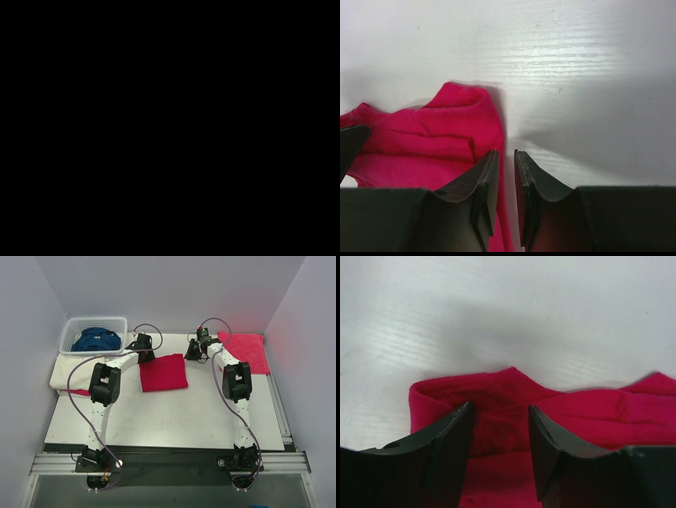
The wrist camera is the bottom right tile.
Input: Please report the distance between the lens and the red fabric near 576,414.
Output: Roughly 17 centimetres.
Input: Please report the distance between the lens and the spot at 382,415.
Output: Roughly 14 centimetres.
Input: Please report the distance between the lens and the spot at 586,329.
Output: Roughly 16 centimetres.
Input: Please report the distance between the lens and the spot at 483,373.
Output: Roughly 15 centimetres.
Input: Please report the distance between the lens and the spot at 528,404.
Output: Roughly 16 centimetres.
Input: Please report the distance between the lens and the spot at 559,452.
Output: Roughly 6 centimetres.
